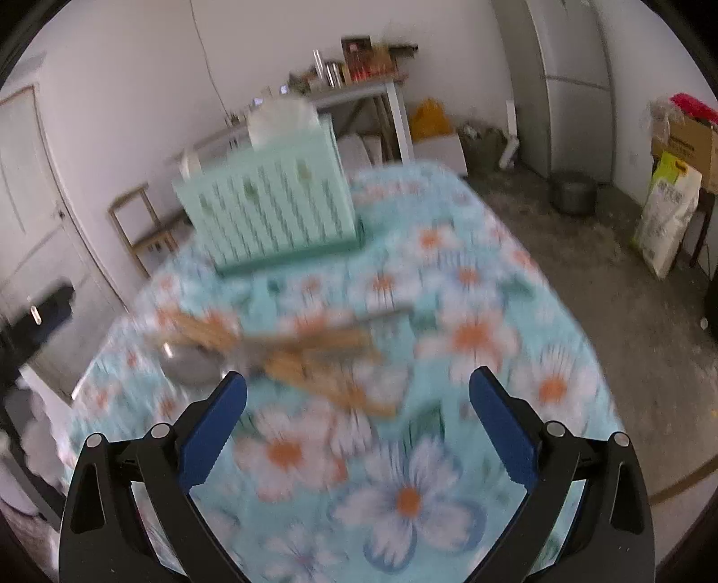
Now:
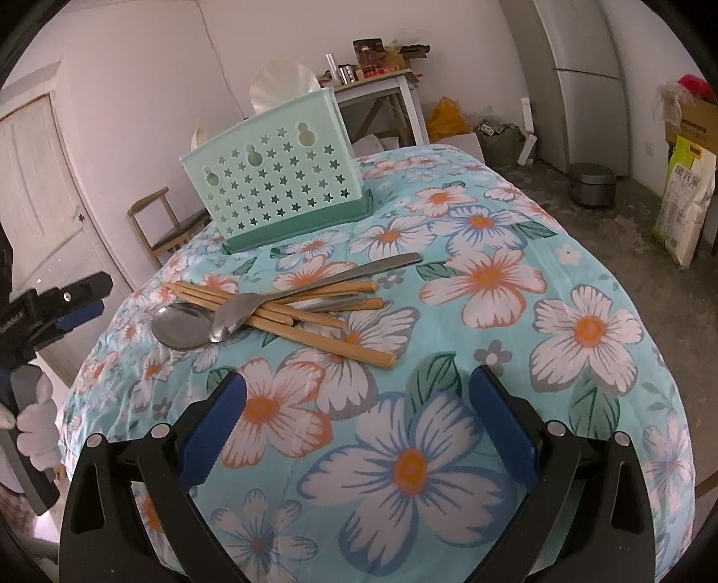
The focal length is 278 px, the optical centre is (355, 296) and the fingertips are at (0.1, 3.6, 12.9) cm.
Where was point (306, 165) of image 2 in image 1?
[302, 200]
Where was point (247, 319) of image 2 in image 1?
[259, 366]
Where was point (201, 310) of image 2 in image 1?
[208, 349]
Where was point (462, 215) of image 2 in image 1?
[452, 264]
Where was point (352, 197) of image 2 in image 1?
[346, 234]
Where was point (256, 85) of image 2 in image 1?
[255, 119]
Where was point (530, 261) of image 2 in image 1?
[509, 321]
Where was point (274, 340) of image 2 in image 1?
[287, 389]
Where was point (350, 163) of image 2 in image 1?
[345, 200]
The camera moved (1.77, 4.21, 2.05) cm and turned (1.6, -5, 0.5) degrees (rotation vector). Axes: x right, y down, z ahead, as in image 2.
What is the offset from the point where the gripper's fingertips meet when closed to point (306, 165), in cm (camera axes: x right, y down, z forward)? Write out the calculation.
Match in image 1: (302, 200)
Lens distortion: too large to triangulate
Depth by eye ≈ 24.7 cm
Right of the camera ≈ -4.8 cm
Down from the camera ≈ -12.9 cm
From the fingertips = (right, down, depth) - fingertips = (-4.8, -12.9, 24.7) - (0.1, 3.6, 12.9) = (-4.9, -16.5, 11.8) cm
Would the fingertips close on that exact spot? no
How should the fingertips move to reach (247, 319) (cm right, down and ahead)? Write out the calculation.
Match in image 1: (259, 366)
Lens distortion: too large to triangulate
Depth by eye ≈ 17.1 cm
Right of the camera ≈ -7.0 cm
Down from the camera ≈ 1.5 cm
From the fingertips = (right, down, depth) - fingertips = (-7.0, 1.5, 17.1) - (0.1, 3.6, 12.9) = (-7.1, -2.1, 4.2) cm
Would the fingertips close on that exact spot? no
